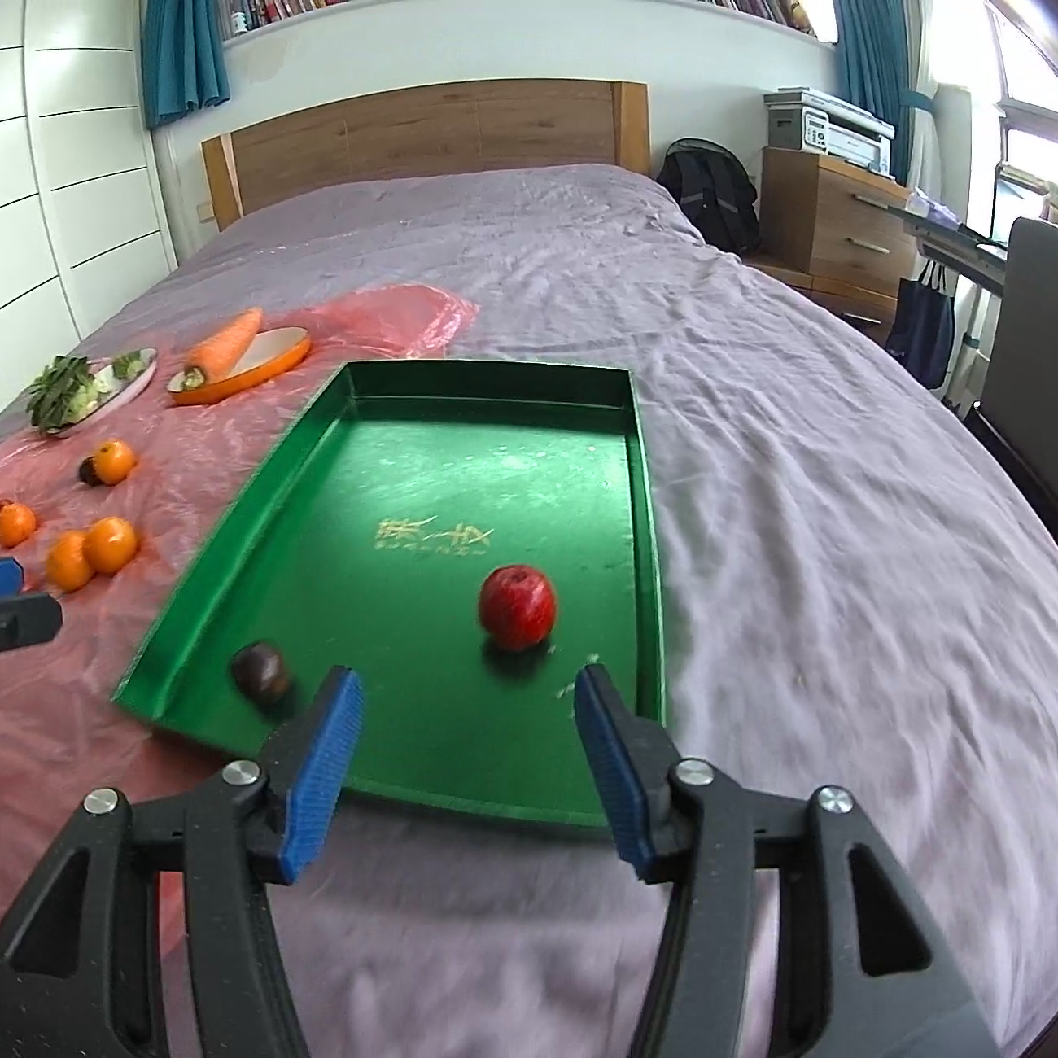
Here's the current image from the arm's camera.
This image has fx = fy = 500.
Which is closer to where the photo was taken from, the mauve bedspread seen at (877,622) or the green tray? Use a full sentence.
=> Between the green tray and the mauve bedspread, the nearer to the camera turns out to be the mauve bedspread.
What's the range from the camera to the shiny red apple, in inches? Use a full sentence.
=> The distance between the lens and the shiny red apple is 7.8 inches.
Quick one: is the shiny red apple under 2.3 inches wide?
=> Yes
